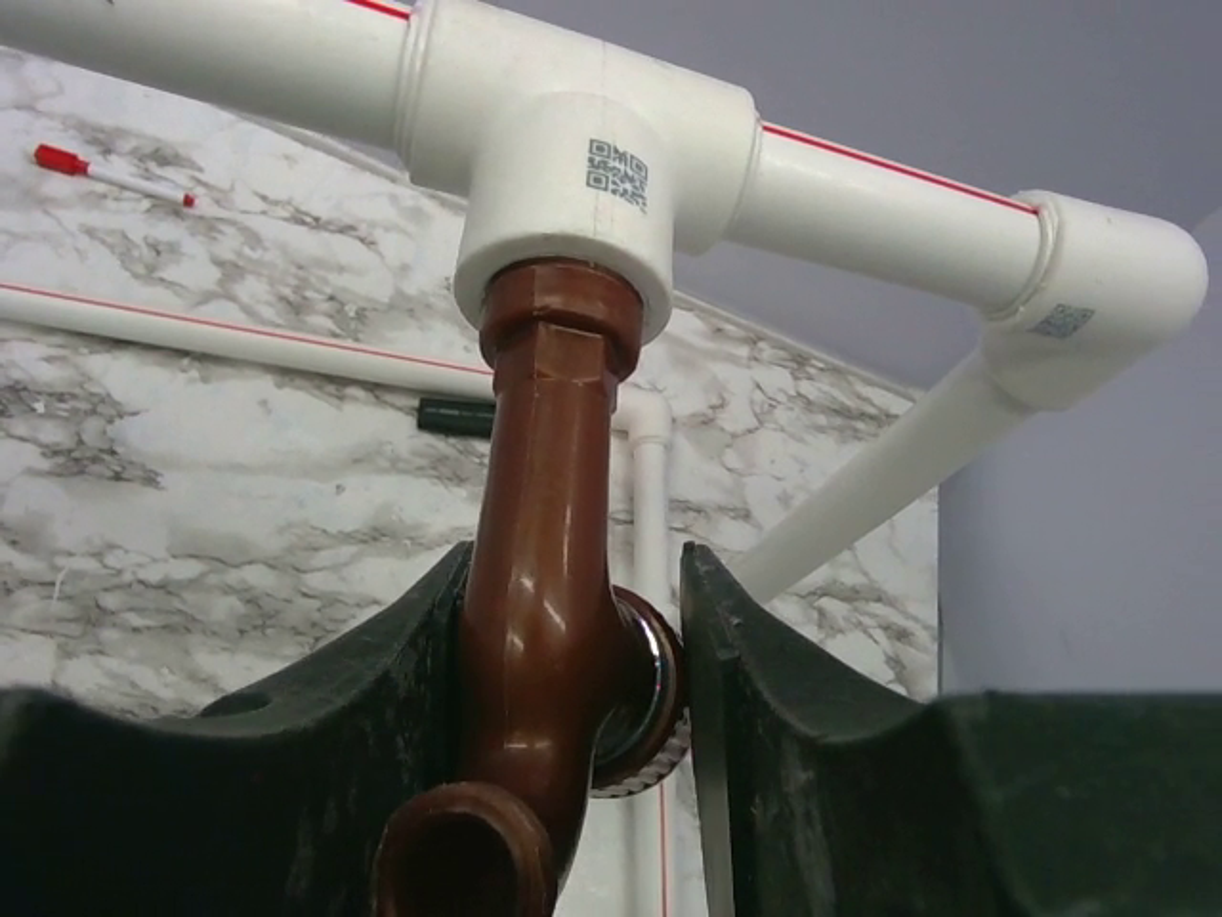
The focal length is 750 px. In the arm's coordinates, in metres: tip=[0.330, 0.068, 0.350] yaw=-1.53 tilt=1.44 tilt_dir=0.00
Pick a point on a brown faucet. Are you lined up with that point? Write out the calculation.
Brown faucet: at (569, 673)
Spot straight below the gripper: (434, 801)
Error right in the picture ≈ -0.012 m (measured parallel to the ground, though from here the point appears right of the landing spot)
Error up in the picture ≈ -0.034 m (measured parallel to the ground, though from here the point appears above the landing spot)
Picture right, in the arm's axes = (cos(yaw), sin(yaw)) = (cos(-1.53), sin(-1.53)) = (0.041, -0.999)
Picture up, in the arm's axes = (-sin(yaw), cos(yaw)) = (0.999, 0.041)
Move = error right * picture right + error up * picture up = -0.012 * (0.041, -0.999) + (-0.034) * (0.999, 0.041) = (-0.034, 0.011) m
New position = tip + move = (0.330, 0.068) + (-0.034, 0.011) = (0.296, 0.079) m
Length of the move = sqrt((-0.034)^2 + 0.011^2) = 0.036 m
Lined up (within 0.02 m)? 0.036 >= 0.02, so no
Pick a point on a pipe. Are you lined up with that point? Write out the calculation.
Pipe: at (965, 411)
Spot straight below the gripper: (434, 801)
Error right in the picture ≈ 0.112 m
Error up in the picture ≈ 0.062 m
Picture right, in the arm's axes = (cos(yaw), sin(yaw)) = (cos(-1.53), sin(-1.53)) = (0.041, -0.999)
Picture up, in the arm's axes = (-sin(yaw), cos(yaw)) = (0.999, 0.041)
Move = error right * picture right + error up * picture up = 0.112 * (0.041, -0.999) + 0.062 * (0.999, 0.041) = (0.067, -0.109) m
New position = tip + move = (0.330, 0.068) + (0.067, -0.109) = (0.397, -0.041) m
Length of the move = sqrt(0.067^2 + (-0.109)^2) = 0.128 m
Lined up (within 0.02 m)? 0.128 >= 0.02, so no
